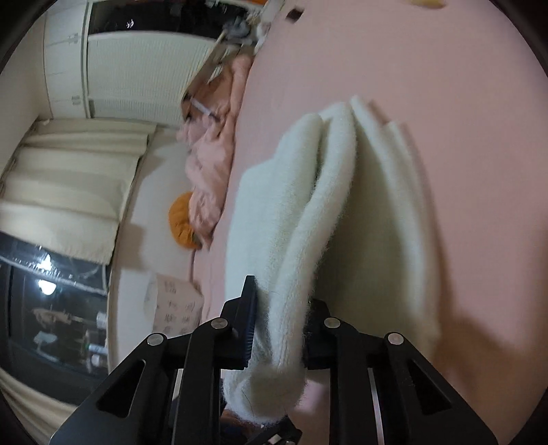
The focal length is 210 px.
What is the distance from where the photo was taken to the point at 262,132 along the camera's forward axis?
1.652 feet

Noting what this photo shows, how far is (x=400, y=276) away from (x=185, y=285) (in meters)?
1.099

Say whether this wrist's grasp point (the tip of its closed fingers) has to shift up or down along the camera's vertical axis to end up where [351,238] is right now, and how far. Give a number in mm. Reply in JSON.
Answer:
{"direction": "up", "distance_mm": 30}

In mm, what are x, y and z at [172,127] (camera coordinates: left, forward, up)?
(947, 1659, 965)

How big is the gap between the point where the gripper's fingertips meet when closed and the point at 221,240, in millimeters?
650

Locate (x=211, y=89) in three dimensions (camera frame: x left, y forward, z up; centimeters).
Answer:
(35.0, 97.2, 80.0)

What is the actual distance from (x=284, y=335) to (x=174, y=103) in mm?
1908

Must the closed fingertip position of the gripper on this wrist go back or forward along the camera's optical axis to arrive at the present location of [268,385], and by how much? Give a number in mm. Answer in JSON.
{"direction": "back", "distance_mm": 48}

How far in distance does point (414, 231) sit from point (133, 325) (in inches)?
56.83

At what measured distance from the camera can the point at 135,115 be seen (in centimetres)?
139.4

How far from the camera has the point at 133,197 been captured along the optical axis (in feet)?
4.301

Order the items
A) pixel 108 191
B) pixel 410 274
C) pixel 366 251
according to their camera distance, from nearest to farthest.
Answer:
pixel 410 274, pixel 366 251, pixel 108 191

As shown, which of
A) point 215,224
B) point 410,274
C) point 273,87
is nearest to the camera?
point 410,274

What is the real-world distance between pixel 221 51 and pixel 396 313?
149.7 cm

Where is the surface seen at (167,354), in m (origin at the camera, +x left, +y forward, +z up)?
(0.041, 0.064, -0.048)

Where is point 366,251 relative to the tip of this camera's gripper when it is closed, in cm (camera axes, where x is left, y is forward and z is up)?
(-6.7, 1.5, 2.0)

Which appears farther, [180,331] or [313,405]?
[180,331]

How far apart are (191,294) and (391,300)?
41.20 inches

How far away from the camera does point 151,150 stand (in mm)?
1504

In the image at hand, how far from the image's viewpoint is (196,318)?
3.151ft

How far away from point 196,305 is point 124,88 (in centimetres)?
173.2

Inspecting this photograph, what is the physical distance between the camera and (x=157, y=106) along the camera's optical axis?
137.7 centimetres

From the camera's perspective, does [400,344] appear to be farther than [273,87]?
No

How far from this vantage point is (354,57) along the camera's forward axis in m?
0.197

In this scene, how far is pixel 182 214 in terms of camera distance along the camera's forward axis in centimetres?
105.6

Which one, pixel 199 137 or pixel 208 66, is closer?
pixel 208 66

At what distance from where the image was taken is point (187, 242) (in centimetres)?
107.2
